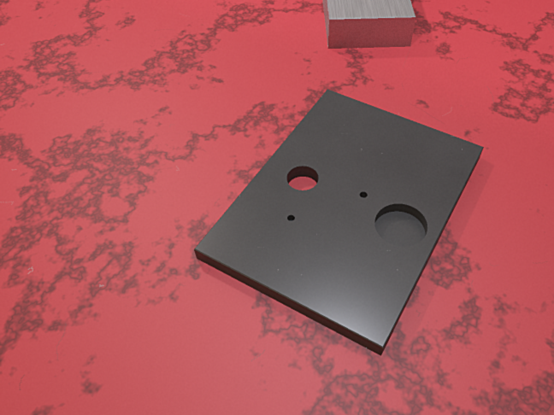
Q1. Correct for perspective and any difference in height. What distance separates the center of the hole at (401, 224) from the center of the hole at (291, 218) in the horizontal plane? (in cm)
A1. Around 6.0 centimeters.

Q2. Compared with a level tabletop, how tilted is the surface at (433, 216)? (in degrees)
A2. Around 0 degrees.

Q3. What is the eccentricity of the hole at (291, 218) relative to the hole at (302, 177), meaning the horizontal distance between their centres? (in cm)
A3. Around 3.0 centimeters.

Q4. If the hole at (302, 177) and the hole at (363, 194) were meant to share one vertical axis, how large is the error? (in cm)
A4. Around 3.7 centimeters.

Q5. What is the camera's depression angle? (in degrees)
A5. Around 53 degrees.

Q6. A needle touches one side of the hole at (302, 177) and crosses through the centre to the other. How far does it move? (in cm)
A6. Around 1.9 centimeters.

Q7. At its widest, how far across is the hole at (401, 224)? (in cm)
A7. Around 2.9 centimeters.

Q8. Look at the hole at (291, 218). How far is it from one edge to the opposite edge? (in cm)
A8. Around 0.4 centimeters.

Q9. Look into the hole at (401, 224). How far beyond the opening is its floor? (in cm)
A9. Around 0.7 centimeters.

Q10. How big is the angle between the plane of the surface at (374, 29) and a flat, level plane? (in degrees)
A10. Around 90 degrees.

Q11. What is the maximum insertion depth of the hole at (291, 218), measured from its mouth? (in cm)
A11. Around 0.5 centimeters.

